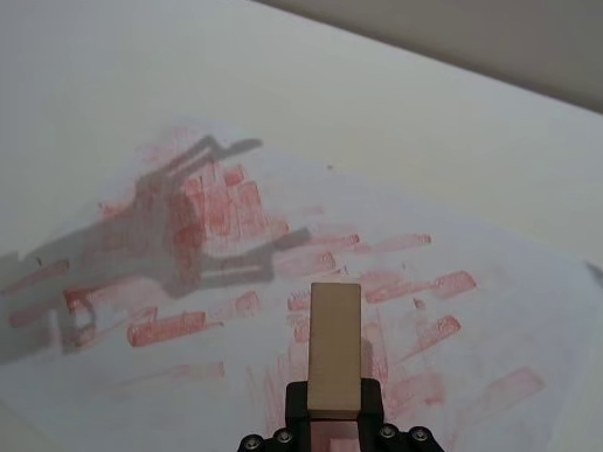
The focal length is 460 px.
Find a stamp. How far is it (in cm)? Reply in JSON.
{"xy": [335, 346], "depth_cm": 16.4}
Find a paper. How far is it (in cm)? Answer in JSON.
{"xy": [508, 313], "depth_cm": 21.7}
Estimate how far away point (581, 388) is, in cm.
19.9
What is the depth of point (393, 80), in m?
0.30
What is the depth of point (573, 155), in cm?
25.7
